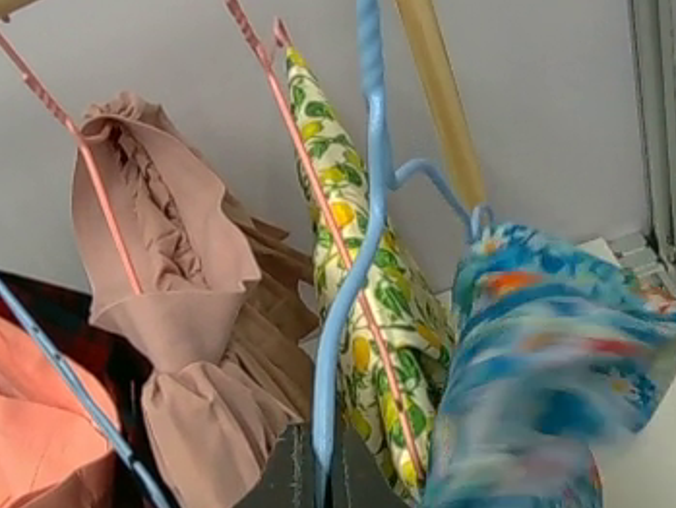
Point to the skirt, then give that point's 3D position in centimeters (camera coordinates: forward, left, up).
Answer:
[551,392], at (25.7, -7.3, -4.8)

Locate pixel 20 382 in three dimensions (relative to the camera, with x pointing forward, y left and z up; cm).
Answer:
(58.4, 25.0, -10.1)

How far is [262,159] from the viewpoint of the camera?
0.78 meters

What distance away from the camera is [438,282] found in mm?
918

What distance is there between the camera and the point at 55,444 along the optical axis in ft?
1.86

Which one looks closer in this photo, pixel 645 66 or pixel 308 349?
pixel 308 349

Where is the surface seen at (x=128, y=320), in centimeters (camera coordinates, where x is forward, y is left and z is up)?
(37.3, 10.4, -3.4)

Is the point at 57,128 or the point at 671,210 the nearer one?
the point at 57,128

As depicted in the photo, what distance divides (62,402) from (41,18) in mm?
330

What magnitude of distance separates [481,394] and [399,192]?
0.58 m

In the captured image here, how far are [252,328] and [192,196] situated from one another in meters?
0.10

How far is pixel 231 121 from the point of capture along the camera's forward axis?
0.75 m

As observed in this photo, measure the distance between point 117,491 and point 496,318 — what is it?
32.3 centimetres

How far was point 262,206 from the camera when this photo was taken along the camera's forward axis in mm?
817

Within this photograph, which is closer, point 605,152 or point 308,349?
point 308,349

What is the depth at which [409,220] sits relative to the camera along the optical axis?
2.803ft

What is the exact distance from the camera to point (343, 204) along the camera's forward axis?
0.48m

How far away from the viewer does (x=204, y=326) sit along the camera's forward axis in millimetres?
377
